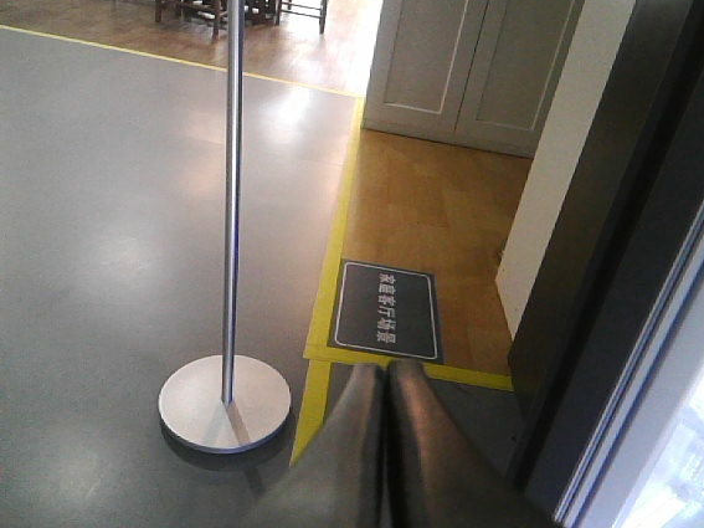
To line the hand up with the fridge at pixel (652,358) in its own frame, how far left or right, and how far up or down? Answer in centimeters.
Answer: 21.5 centimeters to the right / 19.5 centimeters down
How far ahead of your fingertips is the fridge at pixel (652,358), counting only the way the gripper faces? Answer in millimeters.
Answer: 305 millimeters
